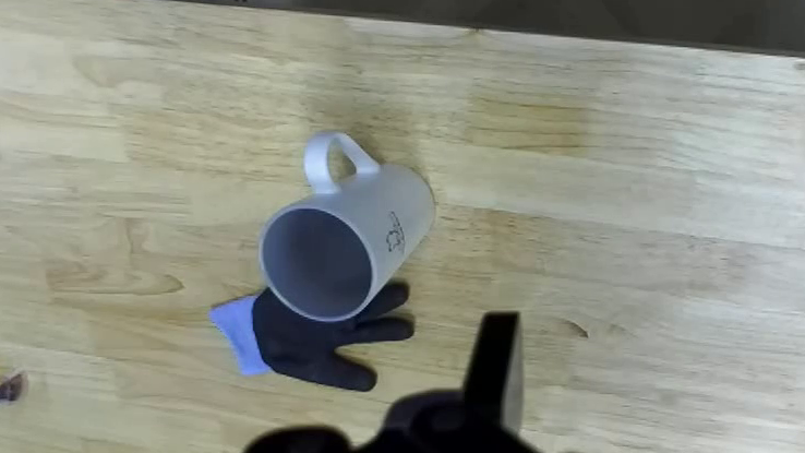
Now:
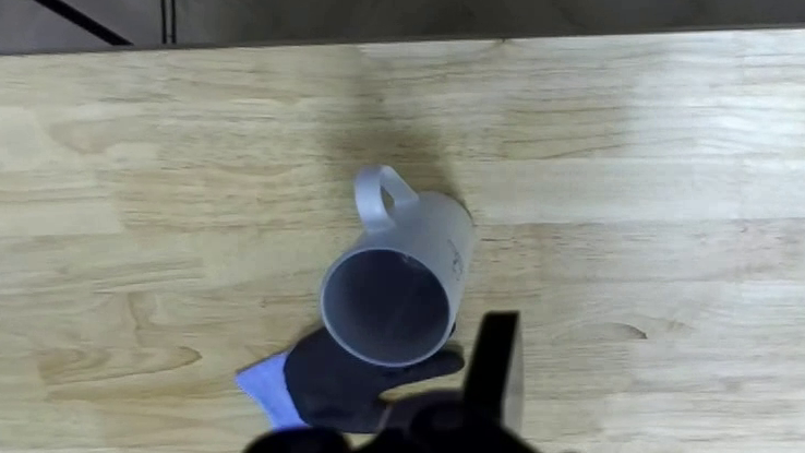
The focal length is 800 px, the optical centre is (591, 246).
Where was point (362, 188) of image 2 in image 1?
[313, 150]
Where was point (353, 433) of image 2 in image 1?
[308, 382]
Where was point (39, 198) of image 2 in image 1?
[59, 120]
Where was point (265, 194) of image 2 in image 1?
[251, 145]
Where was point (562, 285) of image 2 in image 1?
[512, 272]
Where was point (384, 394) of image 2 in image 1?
[339, 350]
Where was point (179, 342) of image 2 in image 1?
[165, 270]
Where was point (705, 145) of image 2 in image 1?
[660, 157]
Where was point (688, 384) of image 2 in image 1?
[625, 389]
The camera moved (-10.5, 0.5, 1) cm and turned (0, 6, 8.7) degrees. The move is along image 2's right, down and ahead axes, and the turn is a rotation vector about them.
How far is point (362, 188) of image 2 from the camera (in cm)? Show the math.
Match in image 1: (313, 150)
Lens distortion: small
Without the rotation = (313, 150) rotated by (0, -6, -8.7) degrees = (203, 197)
Shift in x = 203 − 362 = -159 px
Pixels from centre = 203 − 591 = -388 px
Depth = (focal length × move right − pixels from centre × move ahead) / shift = (800 × (-10.5) − (-388) × 1) / (-159) = (-8400 − (-388)) / (-159) = -8012 / (-159) = 50.4 cm
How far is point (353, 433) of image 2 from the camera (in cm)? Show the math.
Match in image 1: (308, 382)
Lens distortion: small
Without the rotation = (308, 382) rotated by (0, -6, -8.7) degrees = (235, 437)
Shift in x = 235 − 353 = -118 px
Pixels from centre = 235 − 591 = -356 px
Depth = (focal length × move right − pixels from centre × move ahead) / shift = (800 × (-10.5) − (-356) × 1) / (-118) = (-8400 − (-356)) / (-118) = -8044 / (-118) = 68.2 cm
